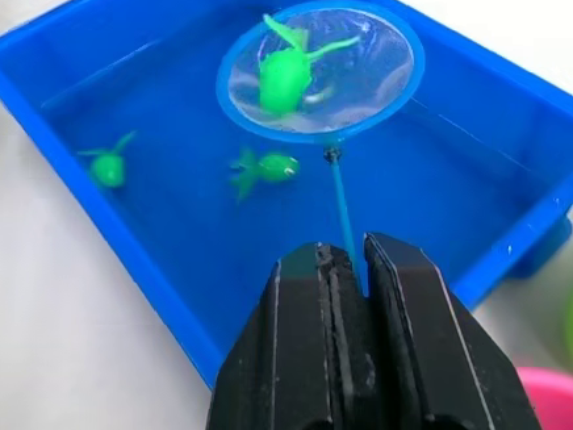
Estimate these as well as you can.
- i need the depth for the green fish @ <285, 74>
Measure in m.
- Close to 0.192 metres.
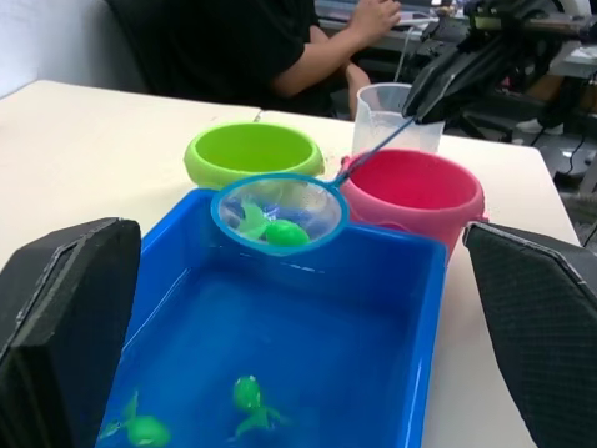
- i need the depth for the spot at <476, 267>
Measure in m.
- Close to 0.100 metres.
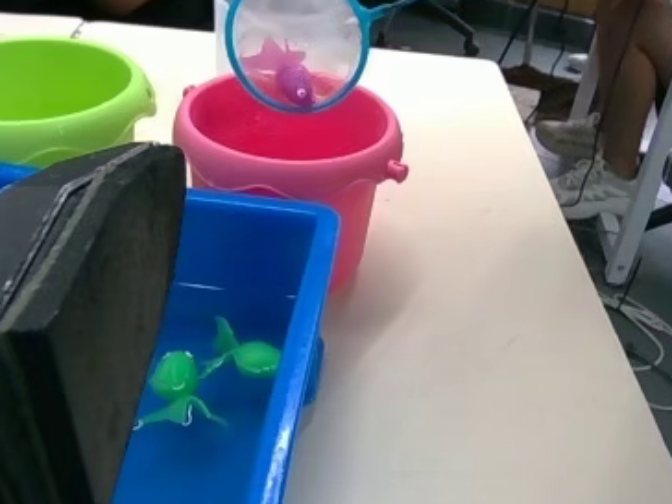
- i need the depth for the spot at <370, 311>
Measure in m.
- Close to 0.379 metres.
